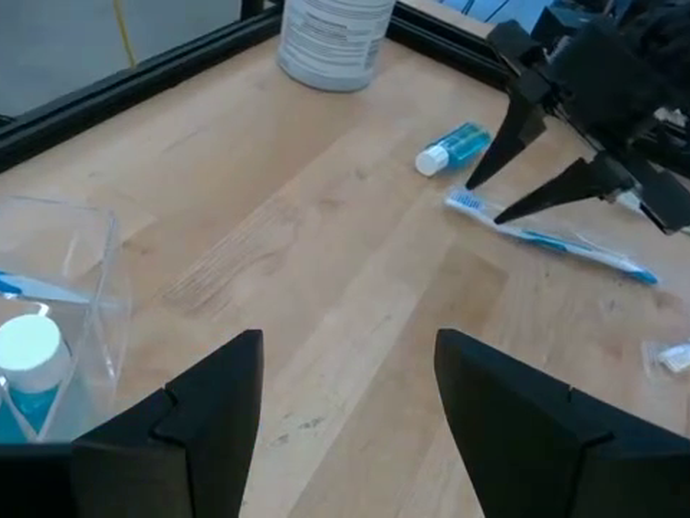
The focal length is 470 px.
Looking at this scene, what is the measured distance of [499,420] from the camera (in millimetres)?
80

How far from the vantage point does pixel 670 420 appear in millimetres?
319

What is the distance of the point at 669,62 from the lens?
26.8 cm

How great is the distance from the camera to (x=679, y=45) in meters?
0.270

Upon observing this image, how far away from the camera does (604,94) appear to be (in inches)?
10.78

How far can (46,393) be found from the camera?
0.162m

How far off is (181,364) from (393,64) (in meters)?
0.438

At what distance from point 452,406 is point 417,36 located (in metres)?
0.577

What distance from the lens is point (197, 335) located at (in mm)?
274

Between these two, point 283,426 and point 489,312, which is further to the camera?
point 489,312

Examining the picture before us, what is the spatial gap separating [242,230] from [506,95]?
1.277ft

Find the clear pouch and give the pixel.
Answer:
(42,310)

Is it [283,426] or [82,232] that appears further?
[82,232]

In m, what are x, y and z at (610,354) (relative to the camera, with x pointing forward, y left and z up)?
(0.345, -0.187, -0.068)

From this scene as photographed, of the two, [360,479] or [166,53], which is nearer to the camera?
[360,479]

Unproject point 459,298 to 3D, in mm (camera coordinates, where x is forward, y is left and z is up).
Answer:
(345, -82, -29)

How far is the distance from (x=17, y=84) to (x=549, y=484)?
6.952 ft

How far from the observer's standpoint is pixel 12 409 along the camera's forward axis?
0.153 m
